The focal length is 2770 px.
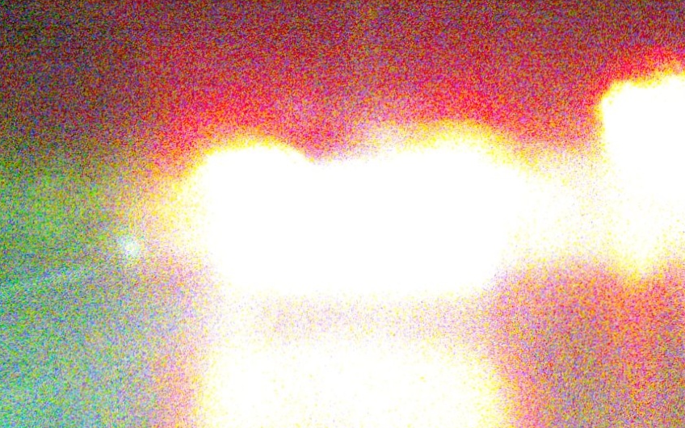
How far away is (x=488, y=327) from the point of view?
16.5 m

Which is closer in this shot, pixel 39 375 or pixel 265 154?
pixel 39 375

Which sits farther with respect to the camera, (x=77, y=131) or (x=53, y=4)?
(x=77, y=131)

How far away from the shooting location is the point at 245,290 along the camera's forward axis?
16.4 metres

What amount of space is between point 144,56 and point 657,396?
28.3m

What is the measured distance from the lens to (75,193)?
129 feet

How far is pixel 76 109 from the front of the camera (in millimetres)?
40347

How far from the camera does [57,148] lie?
3949 cm

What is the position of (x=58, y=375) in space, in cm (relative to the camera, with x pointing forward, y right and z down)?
(1407, -144, 82)

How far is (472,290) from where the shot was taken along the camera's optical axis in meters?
16.4

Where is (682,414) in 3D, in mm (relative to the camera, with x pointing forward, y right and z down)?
(13098, 1594, 933)

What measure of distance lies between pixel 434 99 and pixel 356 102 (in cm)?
48

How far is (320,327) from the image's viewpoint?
16.3 meters

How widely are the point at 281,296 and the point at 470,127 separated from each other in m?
1.52

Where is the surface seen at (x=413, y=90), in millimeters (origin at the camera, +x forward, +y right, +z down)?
(16670, 426, -738)

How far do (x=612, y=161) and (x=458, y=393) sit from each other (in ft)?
80.2

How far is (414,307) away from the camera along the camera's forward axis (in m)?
16.3

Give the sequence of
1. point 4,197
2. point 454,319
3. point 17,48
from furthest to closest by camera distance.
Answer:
point 4,197
point 17,48
point 454,319

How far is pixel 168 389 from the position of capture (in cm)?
1399

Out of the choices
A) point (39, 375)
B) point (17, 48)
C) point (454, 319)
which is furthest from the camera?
point (17, 48)

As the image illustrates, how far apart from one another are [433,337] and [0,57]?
19.0m

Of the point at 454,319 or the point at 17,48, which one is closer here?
the point at 454,319

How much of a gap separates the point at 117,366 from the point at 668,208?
2454 cm
